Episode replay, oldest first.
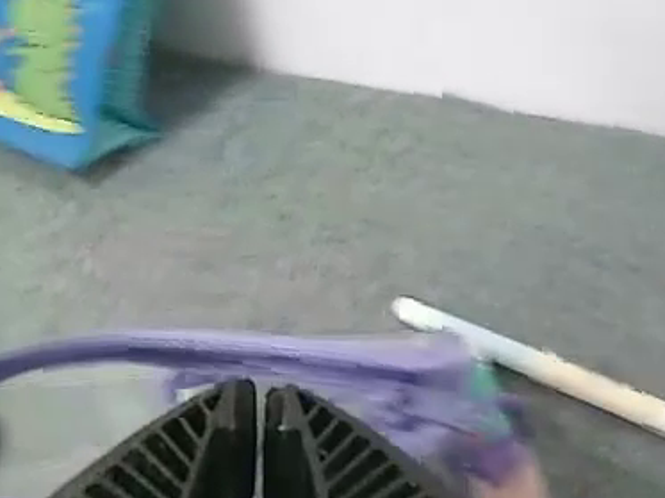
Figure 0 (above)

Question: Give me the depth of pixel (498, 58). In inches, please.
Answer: 19.2 inches

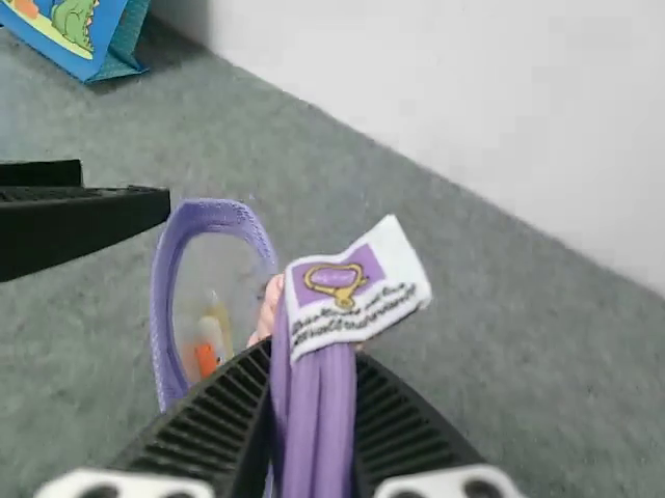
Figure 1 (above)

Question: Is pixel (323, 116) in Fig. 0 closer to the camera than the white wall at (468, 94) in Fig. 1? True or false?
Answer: false

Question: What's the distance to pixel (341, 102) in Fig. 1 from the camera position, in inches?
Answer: 21.5 inches

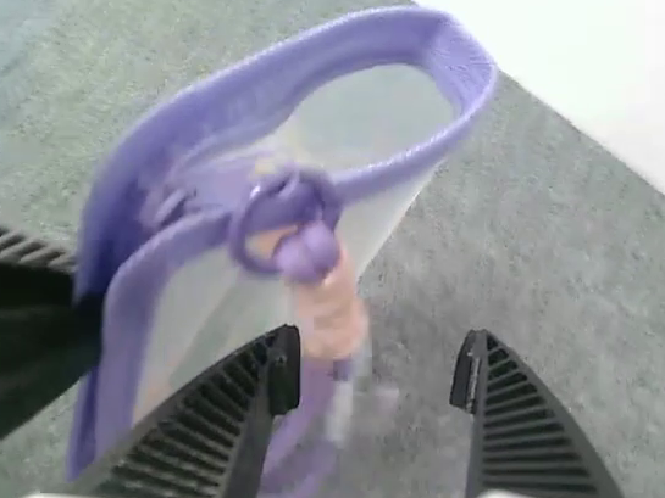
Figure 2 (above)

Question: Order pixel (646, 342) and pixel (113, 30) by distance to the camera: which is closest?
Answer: pixel (646, 342)

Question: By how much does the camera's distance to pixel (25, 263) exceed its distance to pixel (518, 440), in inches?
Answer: 1.3 inches

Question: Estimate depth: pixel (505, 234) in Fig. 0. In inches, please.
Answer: 16.1 inches

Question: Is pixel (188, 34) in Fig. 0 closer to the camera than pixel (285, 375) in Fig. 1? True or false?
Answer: false

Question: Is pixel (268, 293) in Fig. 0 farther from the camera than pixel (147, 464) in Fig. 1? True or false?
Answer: true

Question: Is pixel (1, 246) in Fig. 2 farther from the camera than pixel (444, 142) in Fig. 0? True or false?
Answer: false

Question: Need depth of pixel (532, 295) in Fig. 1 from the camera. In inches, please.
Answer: 17.1 inches

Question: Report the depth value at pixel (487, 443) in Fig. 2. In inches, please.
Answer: 3.5 inches

